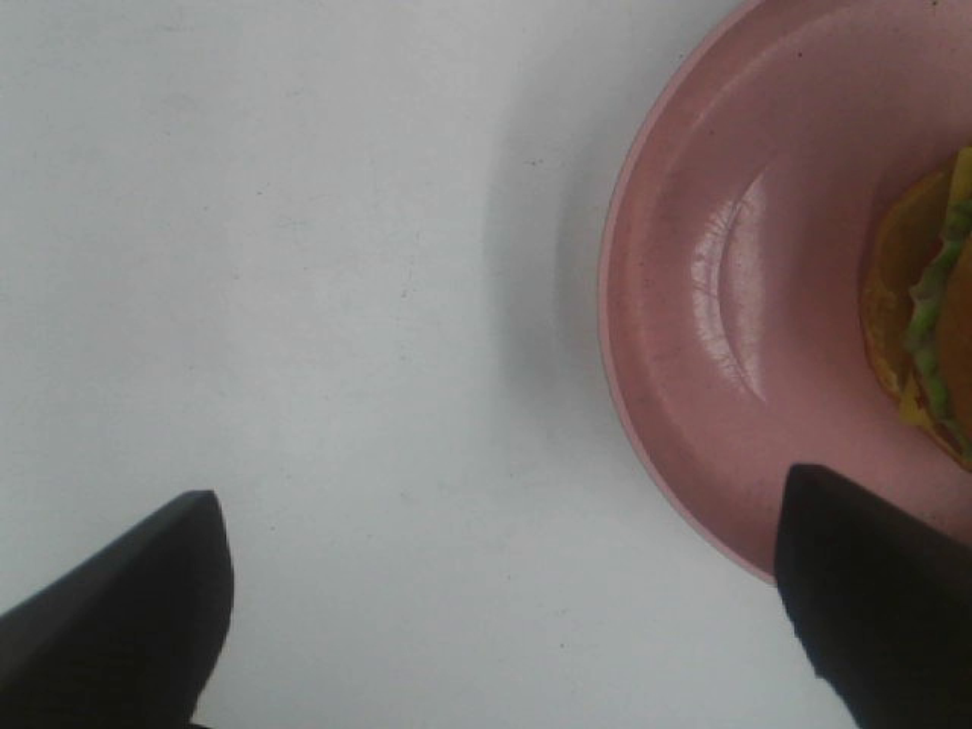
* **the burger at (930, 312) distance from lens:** 20.6 cm
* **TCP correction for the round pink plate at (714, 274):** right 7.9 cm, up 0.1 cm
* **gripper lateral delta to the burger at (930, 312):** right 12.1 cm
